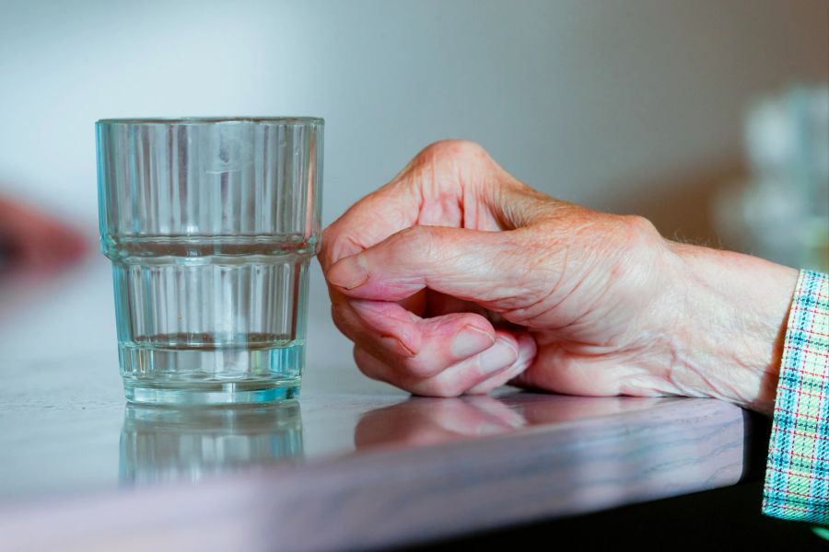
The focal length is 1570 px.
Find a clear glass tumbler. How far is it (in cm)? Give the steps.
Pixel: (209, 253)
Edge pixels: (209, 120), (209, 402)
Apparent span = 402 - 120 = 282 px
Real span: about 9.2 cm
Depth = focal length * real span / apparent span = 1570 * 9.2 / 282 = 51.2 cm
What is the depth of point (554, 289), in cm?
55.6
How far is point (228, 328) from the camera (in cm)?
51.2
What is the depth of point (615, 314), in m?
0.575
